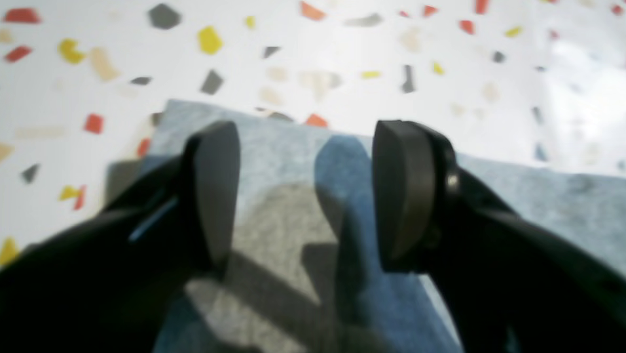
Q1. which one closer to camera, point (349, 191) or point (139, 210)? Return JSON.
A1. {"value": "point (139, 210)"}

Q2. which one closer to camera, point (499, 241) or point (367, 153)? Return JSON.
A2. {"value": "point (499, 241)"}

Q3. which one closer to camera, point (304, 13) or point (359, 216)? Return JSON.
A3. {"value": "point (359, 216)"}

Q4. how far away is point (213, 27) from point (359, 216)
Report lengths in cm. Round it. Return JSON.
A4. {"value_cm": 10}

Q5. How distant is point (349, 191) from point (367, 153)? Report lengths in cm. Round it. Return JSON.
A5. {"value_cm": 2}

